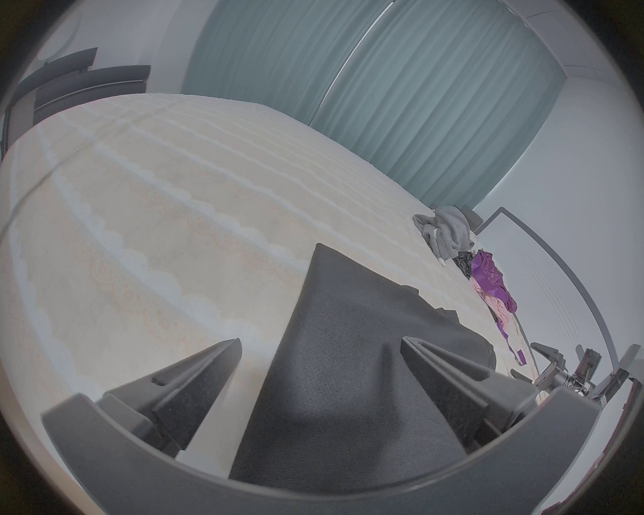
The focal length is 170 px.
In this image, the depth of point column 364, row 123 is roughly 115.4 cm.
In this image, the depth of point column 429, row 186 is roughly 133.8 cm.
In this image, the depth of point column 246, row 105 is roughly 64.6 cm.
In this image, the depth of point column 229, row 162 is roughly 21.0 cm.
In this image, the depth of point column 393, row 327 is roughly 13.1 cm.
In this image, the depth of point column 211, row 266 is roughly 10.9 cm.
